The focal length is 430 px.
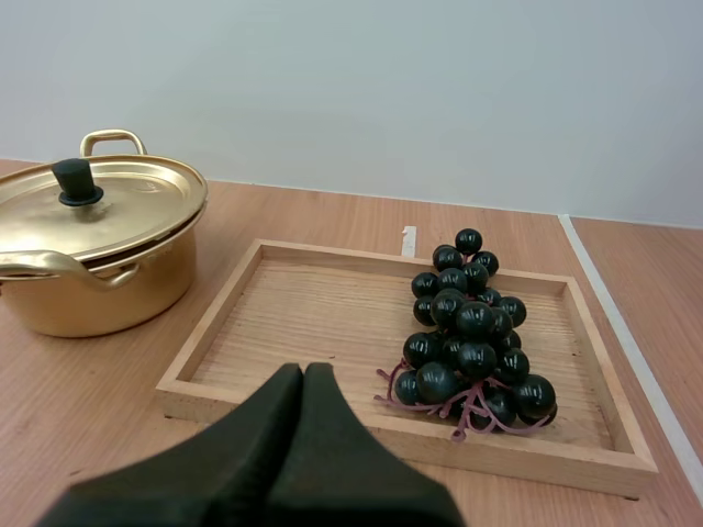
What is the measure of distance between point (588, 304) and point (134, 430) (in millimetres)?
337

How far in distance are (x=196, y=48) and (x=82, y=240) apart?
0.257 m

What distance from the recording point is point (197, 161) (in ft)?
1.640

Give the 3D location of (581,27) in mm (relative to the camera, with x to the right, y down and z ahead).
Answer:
(195, -206, 364)

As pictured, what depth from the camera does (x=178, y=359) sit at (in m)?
0.253

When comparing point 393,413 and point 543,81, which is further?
point 543,81

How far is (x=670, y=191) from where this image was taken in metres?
0.436

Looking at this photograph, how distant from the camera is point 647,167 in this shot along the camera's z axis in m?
0.425

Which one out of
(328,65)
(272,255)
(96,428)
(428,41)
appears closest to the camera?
(96,428)

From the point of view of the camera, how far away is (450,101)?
417 millimetres

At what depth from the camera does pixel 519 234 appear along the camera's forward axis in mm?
432

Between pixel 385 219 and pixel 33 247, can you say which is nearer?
pixel 33 247

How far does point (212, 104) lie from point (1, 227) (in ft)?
0.812

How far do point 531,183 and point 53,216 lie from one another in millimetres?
427

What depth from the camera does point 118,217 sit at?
0.287 meters

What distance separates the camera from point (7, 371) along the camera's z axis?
0.889ft

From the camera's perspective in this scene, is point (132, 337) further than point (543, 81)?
No

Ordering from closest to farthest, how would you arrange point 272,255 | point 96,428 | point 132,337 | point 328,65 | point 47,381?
point 96,428 → point 47,381 → point 132,337 → point 272,255 → point 328,65

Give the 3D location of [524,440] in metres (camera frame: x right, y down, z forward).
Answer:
(0.087, 0.090, 0.218)

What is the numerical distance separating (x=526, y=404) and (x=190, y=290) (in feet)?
0.852

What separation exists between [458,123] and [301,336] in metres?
0.273

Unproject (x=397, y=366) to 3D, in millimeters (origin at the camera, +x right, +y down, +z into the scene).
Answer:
(27, 64, 276)

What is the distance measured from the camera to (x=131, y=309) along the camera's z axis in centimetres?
29.2
